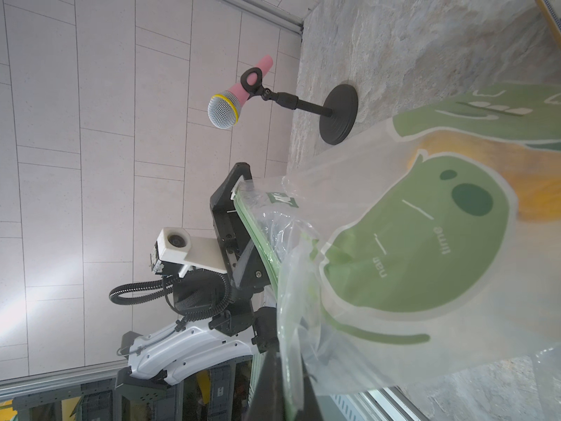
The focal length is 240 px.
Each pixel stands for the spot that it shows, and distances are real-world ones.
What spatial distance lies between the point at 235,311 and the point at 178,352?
0.146 m

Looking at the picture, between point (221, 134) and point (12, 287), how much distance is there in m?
0.678

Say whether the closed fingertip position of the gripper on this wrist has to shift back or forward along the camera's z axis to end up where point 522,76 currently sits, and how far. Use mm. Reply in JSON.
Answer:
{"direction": "forward", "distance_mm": 168}

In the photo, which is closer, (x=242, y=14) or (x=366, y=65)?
(x=366, y=65)

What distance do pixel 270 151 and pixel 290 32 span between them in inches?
13.75

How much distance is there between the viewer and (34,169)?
0.603 meters

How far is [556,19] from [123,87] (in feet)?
2.639

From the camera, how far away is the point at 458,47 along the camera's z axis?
32.1cm

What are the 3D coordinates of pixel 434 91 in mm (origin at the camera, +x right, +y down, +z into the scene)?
(223, -160, 347)

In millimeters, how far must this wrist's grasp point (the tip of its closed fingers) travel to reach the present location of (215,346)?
405

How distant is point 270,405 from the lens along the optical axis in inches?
2.48

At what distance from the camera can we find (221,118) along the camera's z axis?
1.332 ft

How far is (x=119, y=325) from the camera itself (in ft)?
2.365

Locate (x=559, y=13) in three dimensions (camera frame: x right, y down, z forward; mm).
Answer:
(261, -172, 229)

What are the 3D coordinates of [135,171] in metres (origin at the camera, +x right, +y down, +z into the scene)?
(-0.413, -0.103, 0.682)

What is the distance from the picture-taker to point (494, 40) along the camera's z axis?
0.285 m

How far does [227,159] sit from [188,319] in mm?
533

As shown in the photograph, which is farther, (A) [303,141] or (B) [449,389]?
(A) [303,141]

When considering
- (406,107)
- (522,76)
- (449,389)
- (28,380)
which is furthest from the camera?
(28,380)

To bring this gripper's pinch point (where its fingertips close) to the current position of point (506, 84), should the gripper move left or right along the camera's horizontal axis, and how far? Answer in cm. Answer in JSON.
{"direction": "right", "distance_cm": 25.5}

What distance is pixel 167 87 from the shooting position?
681mm

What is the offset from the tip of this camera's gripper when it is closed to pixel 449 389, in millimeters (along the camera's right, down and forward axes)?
(223, 166, 206)

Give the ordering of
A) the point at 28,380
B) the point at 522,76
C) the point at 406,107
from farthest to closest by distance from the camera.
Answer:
the point at 28,380 → the point at 406,107 → the point at 522,76

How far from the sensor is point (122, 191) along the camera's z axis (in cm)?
67.7

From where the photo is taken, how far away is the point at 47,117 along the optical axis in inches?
23.53

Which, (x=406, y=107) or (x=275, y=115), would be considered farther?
(x=275, y=115)

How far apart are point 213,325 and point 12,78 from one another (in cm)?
71.7
